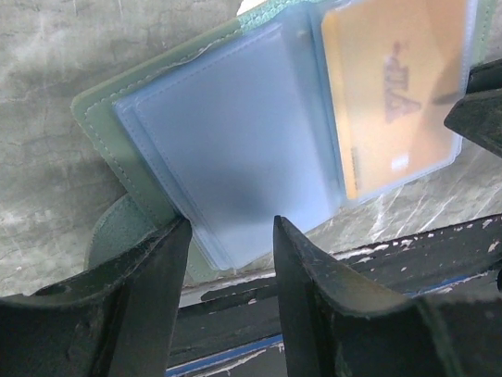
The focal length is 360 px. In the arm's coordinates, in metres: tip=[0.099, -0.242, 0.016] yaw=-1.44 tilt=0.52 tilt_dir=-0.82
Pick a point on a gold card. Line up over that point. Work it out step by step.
Gold card: at (393, 43)
Spot straight below the gripper: (242, 220)
Error right in the picture ≈ 0.057 m
Error up in the picture ≈ 0.067 m
Picture right, in the arm's axes = (cos(yaw), sin(yaw)) = (cos(-1.44), sin(-1.44)) = (0.130, -0.991)
Picture up, in the arm's axes = (-sin(yaw), cos(yaw)) = (0.991, 0.130)
Move = error right * picture right + error up * picture up = 0.057 * (0.130, -0.991) + 0.067 * (0.991, 0.130) = (0.074, -0.048) m
Goal = tip + move = (0.099, -0.242) + (0.074, -0.048) = (0.173, -0.290) m
Length of the move = sqrt(0.074^2 + (-0.048)^2) = 0.088 m
Lined up before moving (within 0.02 m)? 0.088 >= 0.02, so no
